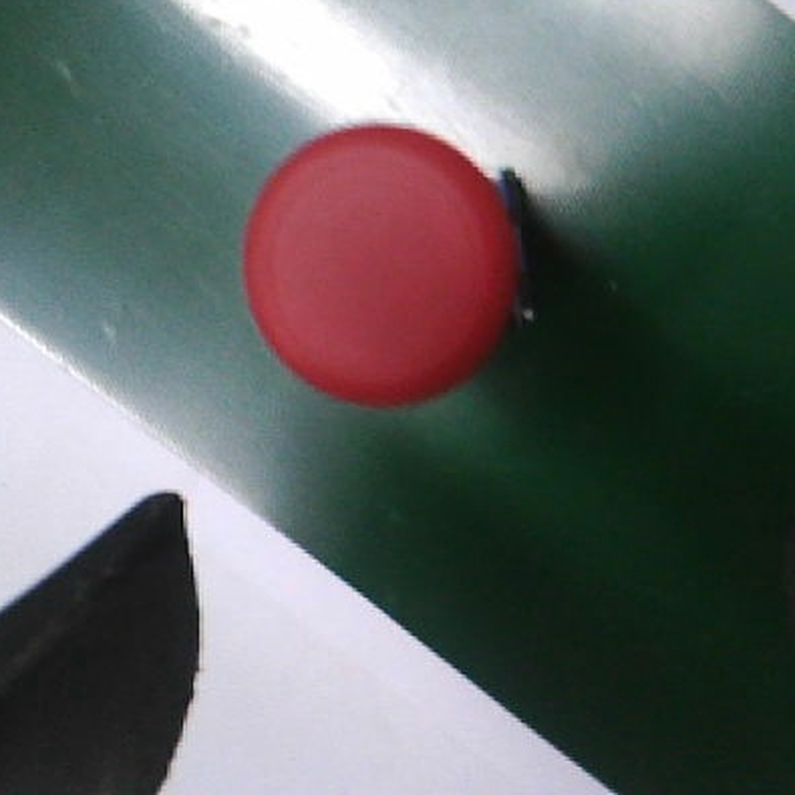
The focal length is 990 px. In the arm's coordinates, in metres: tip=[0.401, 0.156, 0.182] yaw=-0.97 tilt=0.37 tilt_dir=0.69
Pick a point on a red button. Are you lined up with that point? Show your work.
Red button: at (379, 250)
Going straight down, the gripper lands at: (519, 447)
Error right in the image ≈ -0.011 m
Error up in the image ≈ 0.035 m
Image right, in the arm's axes = (cos(yaw), sin(yaw)) = (cos(-0.97), sin(-0.97)) = (0.565, -0.825)
Image up, in the arm's axes = (-sin(yaw), cos(yaw)) = (0.825, 0.565)
Move = error right * image right + error up * image up = -0.011 * (0.565, -0.825) + 0.035 * (0.825, 0.565) = (0.023, 0.029) m
Target = tip + move = (0.401, 0.156) + (0.023, 0.029) = (0.424, 0.185) m
Length of the move = sqrt(0.023^2 + 0.029^2) = 0.037 m
Lined up (within 0.02 m)? 0.037 >= 0.02, so no
